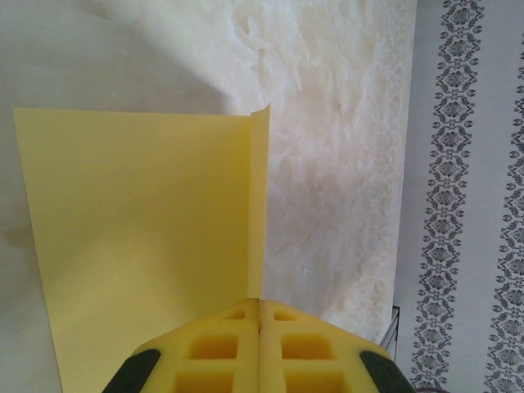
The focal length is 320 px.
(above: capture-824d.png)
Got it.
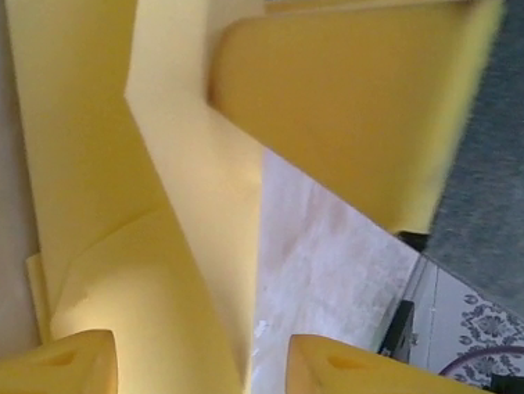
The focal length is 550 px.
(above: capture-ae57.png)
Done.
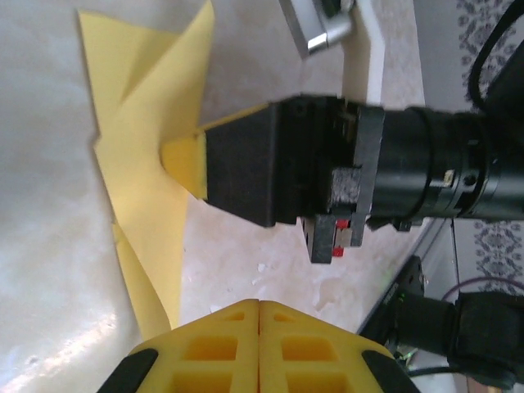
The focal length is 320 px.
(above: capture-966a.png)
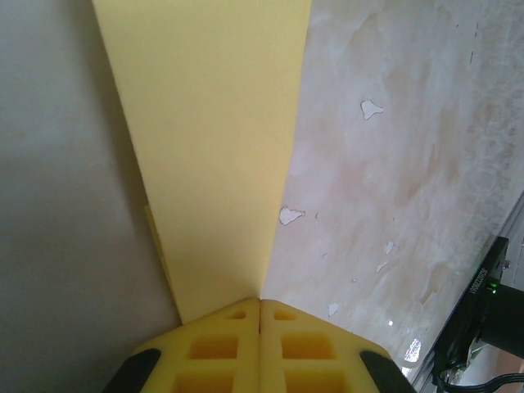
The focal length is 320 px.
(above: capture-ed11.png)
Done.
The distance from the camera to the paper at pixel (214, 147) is 6.9cm.
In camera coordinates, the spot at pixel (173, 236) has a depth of 6.8cm.
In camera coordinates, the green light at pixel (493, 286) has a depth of 32.4cm.
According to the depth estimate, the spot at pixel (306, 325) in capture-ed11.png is 7.5cm from the camera.
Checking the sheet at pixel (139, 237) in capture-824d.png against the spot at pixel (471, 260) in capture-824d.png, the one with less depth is the sheet at pixel (139, 237) in capture-824d.png.
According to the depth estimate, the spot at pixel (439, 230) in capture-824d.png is 66.4cm from the camera.
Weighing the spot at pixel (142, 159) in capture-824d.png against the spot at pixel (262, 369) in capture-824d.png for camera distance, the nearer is the spot at pixel (262, 369) in capture-824d.png.
